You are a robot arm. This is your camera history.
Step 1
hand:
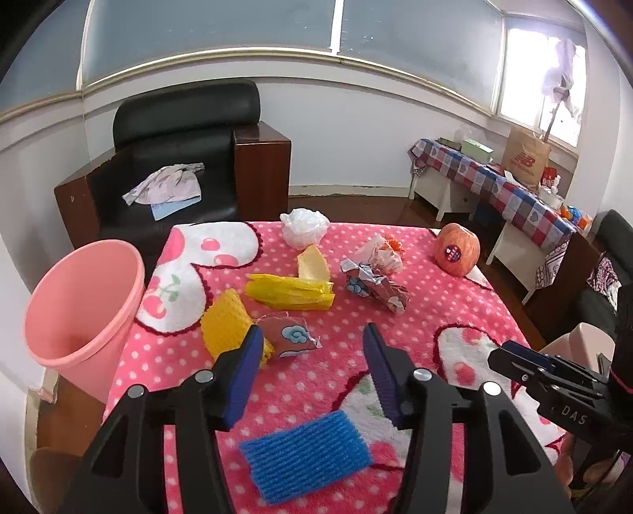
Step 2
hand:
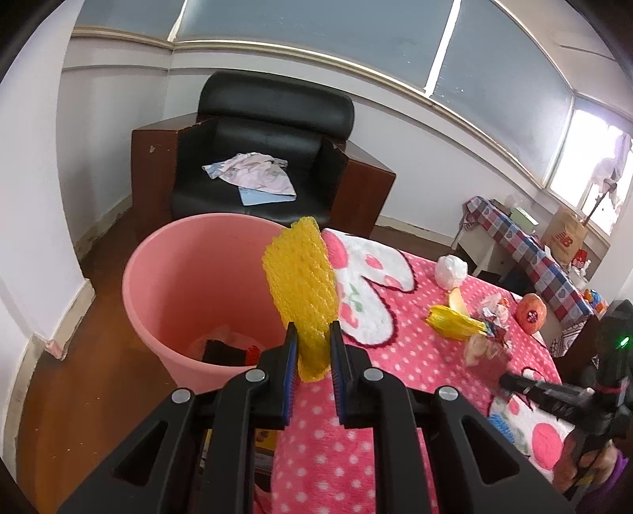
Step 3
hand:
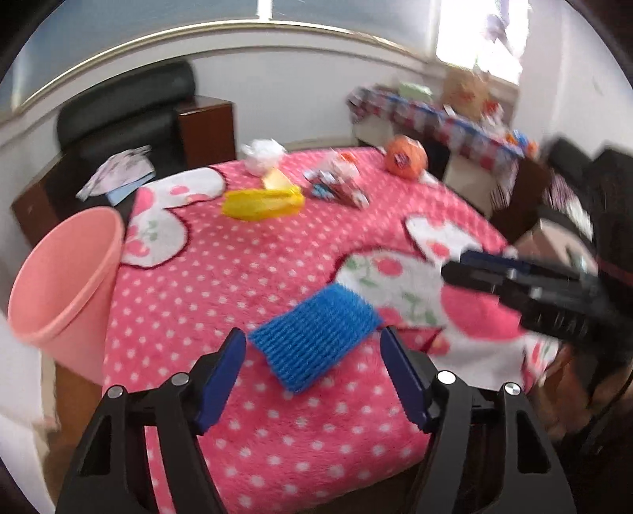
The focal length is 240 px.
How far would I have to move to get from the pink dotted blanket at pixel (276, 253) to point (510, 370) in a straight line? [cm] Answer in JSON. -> {"result_cm": 26}
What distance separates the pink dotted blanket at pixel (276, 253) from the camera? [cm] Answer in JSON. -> {"result_cm": 25}
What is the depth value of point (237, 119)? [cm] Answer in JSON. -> {"result_cm": 130}
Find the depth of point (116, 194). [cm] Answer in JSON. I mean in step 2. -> {"result_cm": 93}
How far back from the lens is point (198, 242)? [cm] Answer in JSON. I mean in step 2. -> {"result_cm": 29}
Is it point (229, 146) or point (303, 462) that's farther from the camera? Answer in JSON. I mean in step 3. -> {"result": "point (229, 146)"}
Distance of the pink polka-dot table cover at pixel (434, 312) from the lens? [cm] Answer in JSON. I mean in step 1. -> {"result_cm": 29}
